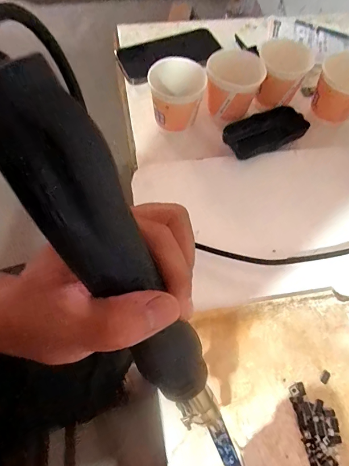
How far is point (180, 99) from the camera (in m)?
0.392
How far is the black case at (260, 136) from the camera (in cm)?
43.7
